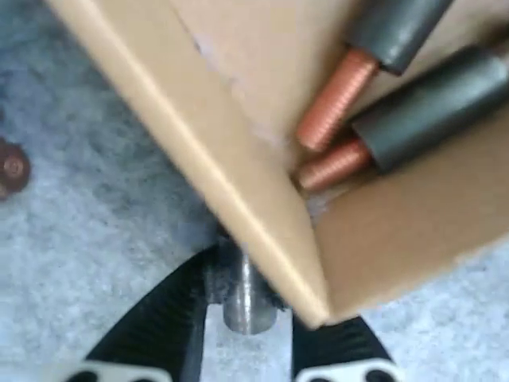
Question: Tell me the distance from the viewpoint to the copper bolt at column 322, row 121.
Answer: 85 millimetres

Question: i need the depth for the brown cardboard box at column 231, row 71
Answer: 88 millimetres

